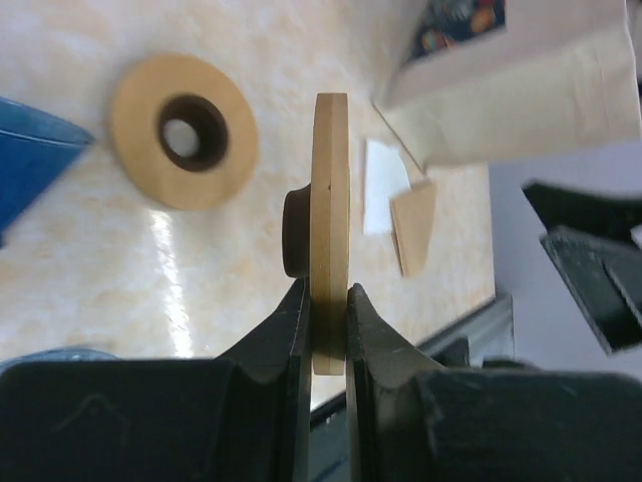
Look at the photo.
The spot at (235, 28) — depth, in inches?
14.1

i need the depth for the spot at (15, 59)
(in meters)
0.248

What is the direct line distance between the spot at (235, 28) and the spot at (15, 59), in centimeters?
17.7

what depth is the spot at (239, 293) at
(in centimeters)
36.7

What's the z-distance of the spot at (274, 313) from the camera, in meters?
0.107

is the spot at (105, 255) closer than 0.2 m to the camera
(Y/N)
N

